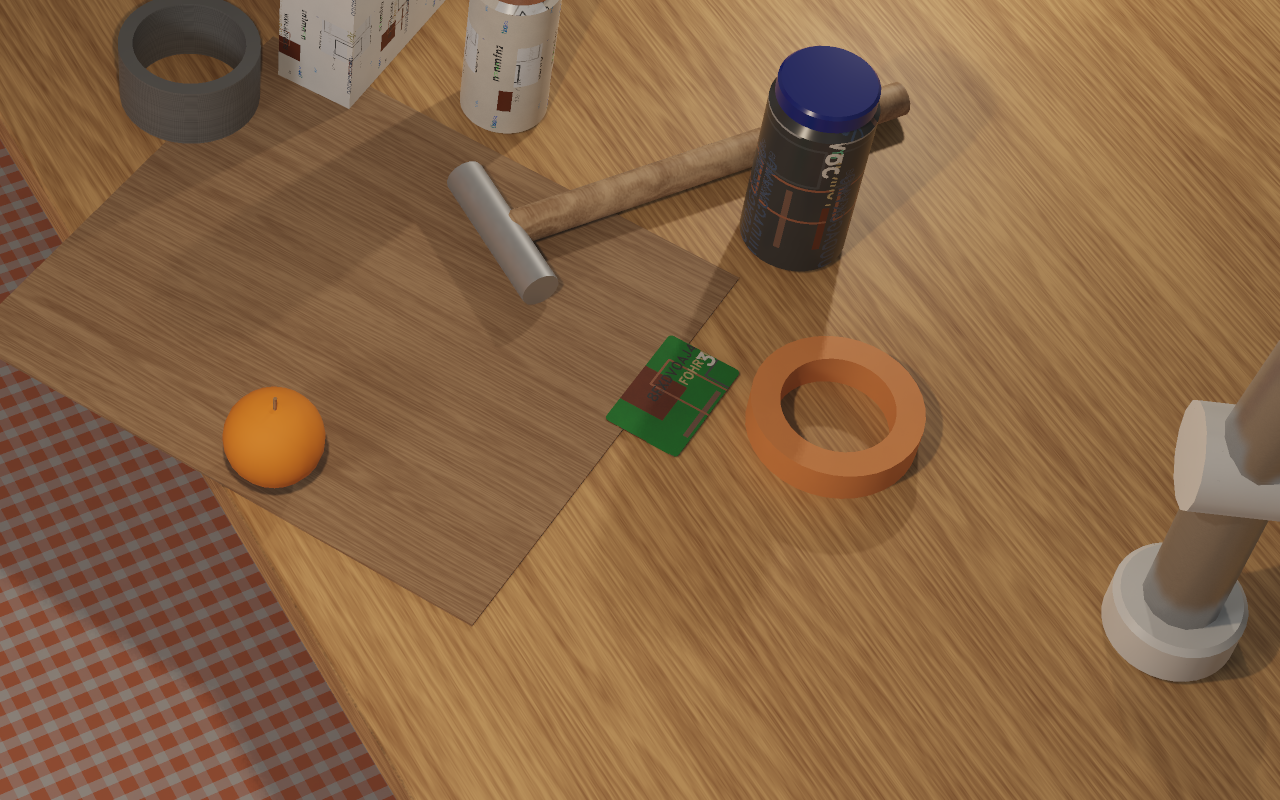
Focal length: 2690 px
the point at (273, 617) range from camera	2.4m
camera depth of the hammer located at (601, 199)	1.8m
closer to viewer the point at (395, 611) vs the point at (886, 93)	the point at (395, 611)
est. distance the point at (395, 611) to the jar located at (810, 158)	0.4m
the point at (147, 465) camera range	2.4m
